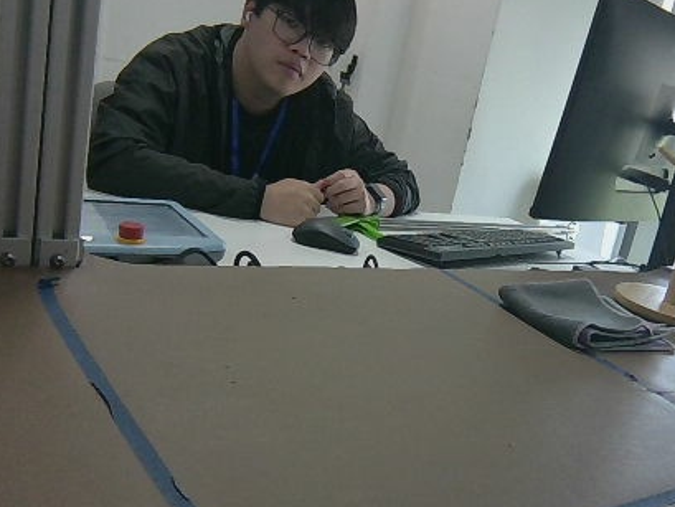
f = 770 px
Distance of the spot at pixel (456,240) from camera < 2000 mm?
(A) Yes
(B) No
(A)

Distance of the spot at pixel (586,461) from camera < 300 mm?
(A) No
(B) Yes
(A)

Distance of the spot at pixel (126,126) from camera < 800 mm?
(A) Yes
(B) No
(B)

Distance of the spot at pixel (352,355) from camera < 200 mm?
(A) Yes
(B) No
(B)

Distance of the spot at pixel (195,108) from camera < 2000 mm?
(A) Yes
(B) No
(A)

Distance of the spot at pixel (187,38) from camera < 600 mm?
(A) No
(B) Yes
(A)

